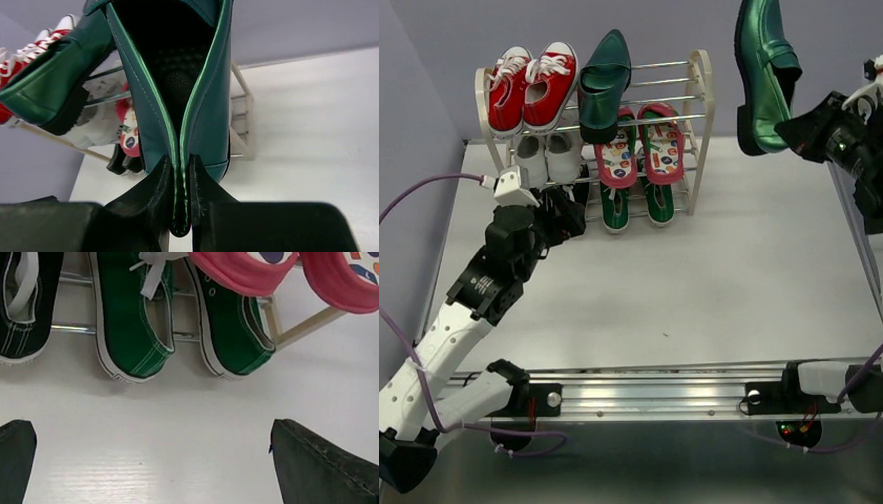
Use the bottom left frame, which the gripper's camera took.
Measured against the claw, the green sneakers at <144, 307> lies left.
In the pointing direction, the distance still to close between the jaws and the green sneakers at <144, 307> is 8.6 in.
